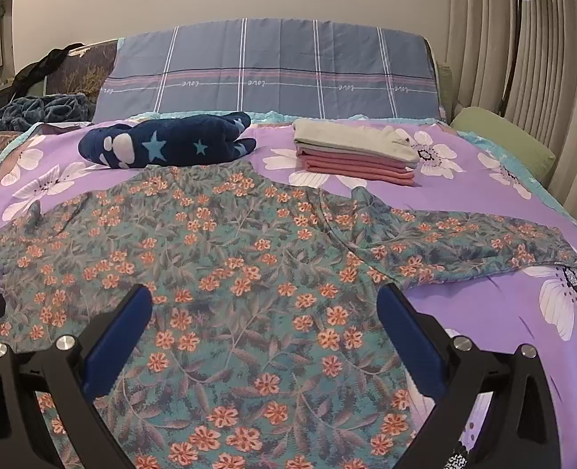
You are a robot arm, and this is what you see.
the point at x=339, y=76 depth (from camera) (centimetres):
97.1
the blue plaid pillow at x=267, y=71 depth estimate (centimetres):
91.7
far object the point at x=178, y=109 vs the point at x=196, y=245:
point at x=178, y=109
the point at x=202, y=264 depth estimate (centimetres):
27.3
distant one of the point at x=362, y=49, the point at x=446, y=246:
point at x=362, y=49
distance from camera to the point at x=70, y=55 (centimetres):
79.5
